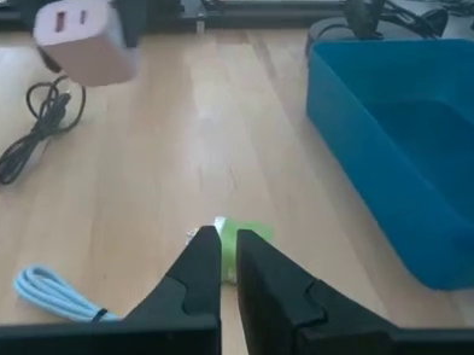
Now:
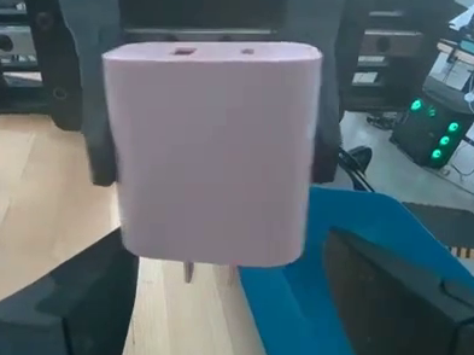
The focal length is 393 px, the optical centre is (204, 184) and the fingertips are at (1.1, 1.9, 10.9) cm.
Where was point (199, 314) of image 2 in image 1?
[286, 160]
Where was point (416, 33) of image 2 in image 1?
out of view
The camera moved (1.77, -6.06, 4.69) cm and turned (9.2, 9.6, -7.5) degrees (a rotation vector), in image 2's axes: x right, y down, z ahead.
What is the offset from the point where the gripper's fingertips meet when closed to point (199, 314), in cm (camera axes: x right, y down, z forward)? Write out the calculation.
Match in image 1: (286, 160)
Lens distortion: small
Without the rotation = (286, 160) rotated by (-9.2, -9.6, 7.5) degrees = (218, 230)
Parallax in y = 230 − 314 = -84 px
Pixels from centre = 230 − 184 = 46 px
Depth = (focal length × move down − pixels from centre × move ahead) ÷ parallax = (393 × (-6.06) − 46 × 4.69) ÷ (-84) = (-2381.58 − 215.74) ÷ (-84) = -2597.32 ÷ (-84) = 30.9 cm
Right of the camera = (x − centre x) × depth ÷ focal length = (199 − 204) × 30.9 ÷ 393 = -0.4 cm
Down from the camera = (y − centre y) × depth ÷ focal length = (314 − 184) × 30.9 ÷ 393 = 10.2 cm
From the fingertips = (right, down, depth) − fingertips = (-0.4, 10.2, 30.9) − (1.1, 1.9, 10.9) = (-1.5, 8.3, 20.0) cm
Between the fingers? no
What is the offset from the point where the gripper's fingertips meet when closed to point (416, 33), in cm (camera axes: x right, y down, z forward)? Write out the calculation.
Match in image 1: out of view, so can't triangulate
Depth by eye ≈ 15.0 cm
Right of the camera = (x − centre x) × depth ÷ focal length = (416 − 204) × 15.0 ÷ 393 = 8.1 cm
Down from the camera = (y − centre y) × depth ÷ focal length = (33 − 184) × 15.0 ÷ 393 = -5.8 cm
From the fingertips = (right, down, depth) − fingertips = (8.1, -5.8, 15.0) − (1.1, 1.9, 10.9) = (7.0, -7.7, 4.1) cm
Between the fingers? no
